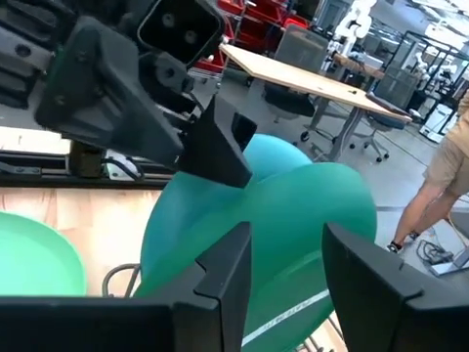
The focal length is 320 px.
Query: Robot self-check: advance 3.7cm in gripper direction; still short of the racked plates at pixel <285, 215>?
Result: yes
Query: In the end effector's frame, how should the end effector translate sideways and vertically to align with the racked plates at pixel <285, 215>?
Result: right 0.4cm; down 2.5cm
